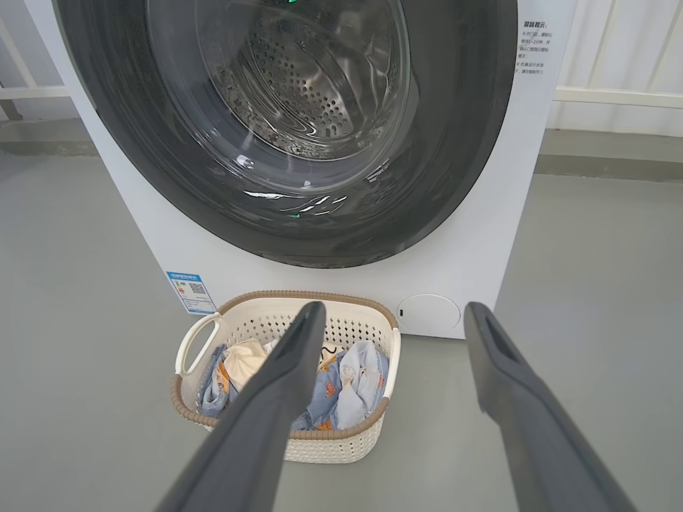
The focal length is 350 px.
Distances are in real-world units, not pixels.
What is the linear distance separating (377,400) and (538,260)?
52.0 centimetres

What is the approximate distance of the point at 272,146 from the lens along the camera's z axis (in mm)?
487

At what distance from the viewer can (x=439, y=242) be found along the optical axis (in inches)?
18.38

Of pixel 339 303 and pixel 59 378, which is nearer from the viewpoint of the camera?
pixel 339 303

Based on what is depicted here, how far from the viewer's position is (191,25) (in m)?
0.413

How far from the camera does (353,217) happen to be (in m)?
0.410

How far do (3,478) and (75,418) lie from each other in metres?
0.105

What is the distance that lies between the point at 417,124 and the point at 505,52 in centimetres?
9.9

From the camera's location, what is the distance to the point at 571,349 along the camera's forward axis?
56.2 centimetres

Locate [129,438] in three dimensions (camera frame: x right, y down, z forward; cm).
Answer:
(-30.6, 26.4, 53.7)

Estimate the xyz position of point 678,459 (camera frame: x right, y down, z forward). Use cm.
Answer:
(45.0, 27.5, 41.0)

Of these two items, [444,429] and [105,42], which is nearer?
[105,42]

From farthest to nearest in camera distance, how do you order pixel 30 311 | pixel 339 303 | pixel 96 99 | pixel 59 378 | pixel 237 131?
pixel 30 311, pixel 59 378, pixel 339 303, pixel 237 131, pixel 96 99

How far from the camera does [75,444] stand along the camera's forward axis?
1.767 feet

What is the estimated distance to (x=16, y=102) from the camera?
1558 mm

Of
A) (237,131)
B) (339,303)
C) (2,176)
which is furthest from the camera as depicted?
(2,176)

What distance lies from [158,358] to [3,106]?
1662 millimetres

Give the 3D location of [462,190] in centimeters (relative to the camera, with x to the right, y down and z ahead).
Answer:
(12.0, -6.4, 33.9)

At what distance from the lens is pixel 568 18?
0.281m

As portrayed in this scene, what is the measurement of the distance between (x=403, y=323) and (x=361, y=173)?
0.922 feet

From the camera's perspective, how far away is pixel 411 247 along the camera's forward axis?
0.484 metres

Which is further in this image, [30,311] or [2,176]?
[2,176]

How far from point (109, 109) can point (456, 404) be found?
1.920 ft
